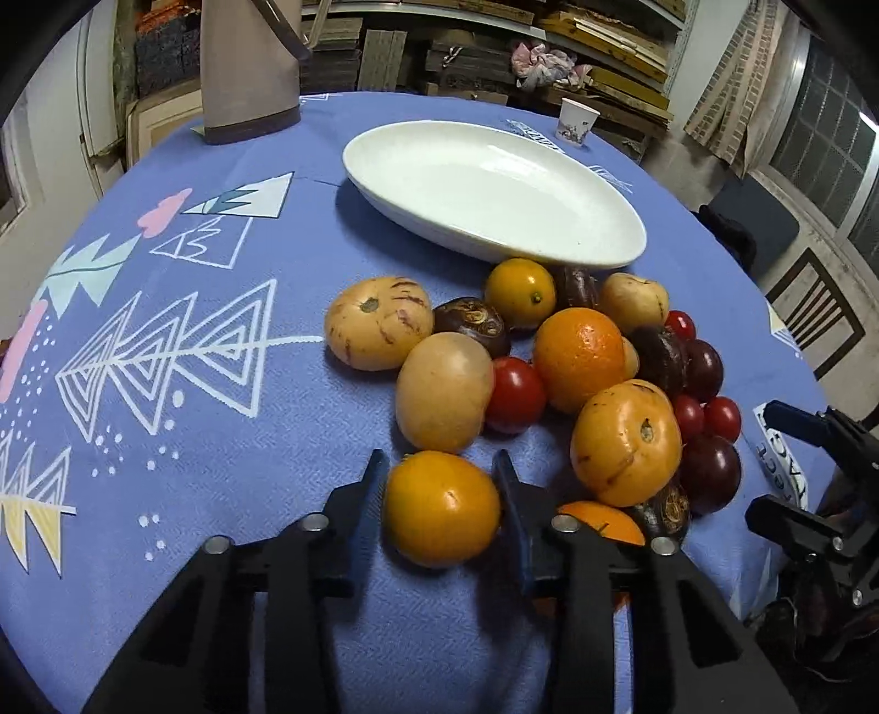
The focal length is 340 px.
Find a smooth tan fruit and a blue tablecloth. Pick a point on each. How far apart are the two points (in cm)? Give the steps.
Smooth tan fruit: pixel (445, 400), depth: about 10.8 cm
Blue tablecloth: pixel (231, 495), depth: about 10.7 cm
Gap in the image plane: about 9.2 cm
Depth gap = 10.8 - 10.7 = 0.1 cm
Straight-line distance = sqrt(gap in the image plane^2 + depth gap^2) = sqrt(9.2^2 + 0.1^2) = 9.2 cm
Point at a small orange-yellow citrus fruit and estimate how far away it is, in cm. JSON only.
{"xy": [441, 508], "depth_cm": 9.2}
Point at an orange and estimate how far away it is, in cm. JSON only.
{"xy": [581, 359], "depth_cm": 12.3}
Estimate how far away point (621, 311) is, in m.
0.172
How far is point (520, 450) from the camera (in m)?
0.139
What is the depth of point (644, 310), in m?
0.164
